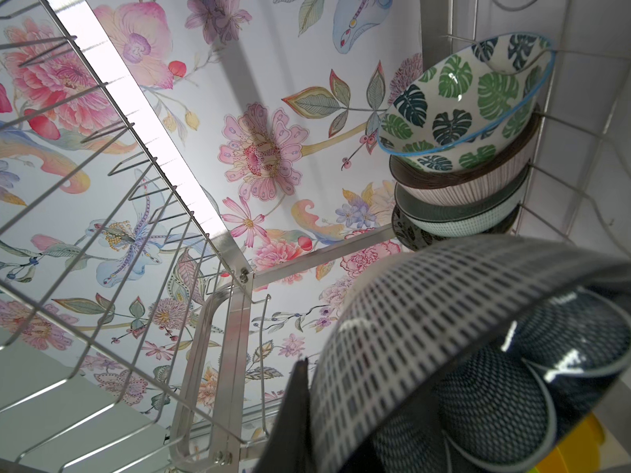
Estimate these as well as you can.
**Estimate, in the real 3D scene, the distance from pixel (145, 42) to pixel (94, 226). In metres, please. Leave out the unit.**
0.305

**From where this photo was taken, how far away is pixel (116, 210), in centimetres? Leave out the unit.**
44.3

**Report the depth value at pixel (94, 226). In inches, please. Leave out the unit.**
18.0

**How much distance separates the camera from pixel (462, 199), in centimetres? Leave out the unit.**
20.8

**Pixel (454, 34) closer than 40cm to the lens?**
yes

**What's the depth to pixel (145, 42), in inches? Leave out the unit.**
12.5

